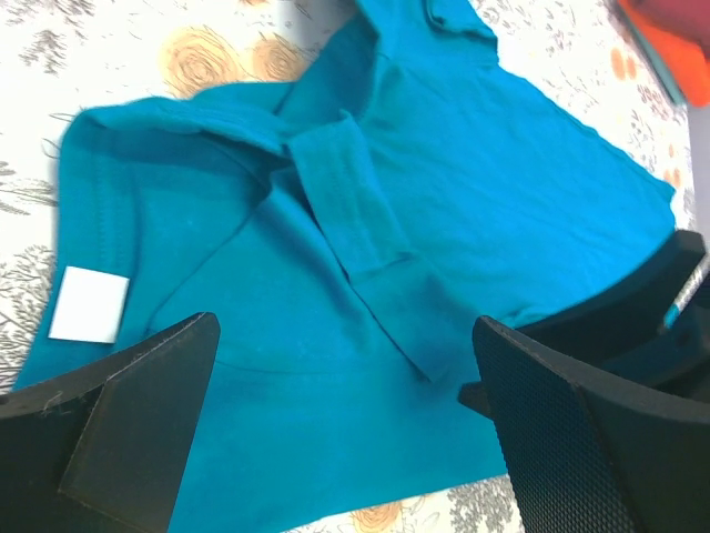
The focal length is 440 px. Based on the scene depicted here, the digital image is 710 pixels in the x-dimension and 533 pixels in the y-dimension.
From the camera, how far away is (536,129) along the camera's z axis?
0.36 meters

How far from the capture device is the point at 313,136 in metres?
0.20

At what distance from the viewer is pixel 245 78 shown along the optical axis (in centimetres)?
21.0

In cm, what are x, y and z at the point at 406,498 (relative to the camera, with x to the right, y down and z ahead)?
(3.5, 13.3, 25.3)

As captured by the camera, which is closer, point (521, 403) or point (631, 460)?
point (631, 460)

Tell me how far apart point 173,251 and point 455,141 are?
20.4 cm

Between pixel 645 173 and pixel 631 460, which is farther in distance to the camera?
pixel 645 173

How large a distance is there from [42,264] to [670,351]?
231 mm

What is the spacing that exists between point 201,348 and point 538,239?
302 mm

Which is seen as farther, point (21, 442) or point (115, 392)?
point (115, 392)

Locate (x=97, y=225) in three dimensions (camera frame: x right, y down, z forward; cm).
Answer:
(-9.6, -1.7, 16.6)

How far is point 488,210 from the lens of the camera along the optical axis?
0.32 meters

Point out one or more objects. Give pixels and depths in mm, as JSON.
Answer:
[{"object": "white label", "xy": [89, 303], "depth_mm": 163}, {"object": "shirt", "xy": [444, 189], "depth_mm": 287}]

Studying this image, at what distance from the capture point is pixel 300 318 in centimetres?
21.5

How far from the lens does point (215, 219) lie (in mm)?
194

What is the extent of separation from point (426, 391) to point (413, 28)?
0.750ft

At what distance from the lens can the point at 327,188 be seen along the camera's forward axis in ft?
0.71

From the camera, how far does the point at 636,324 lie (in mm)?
204
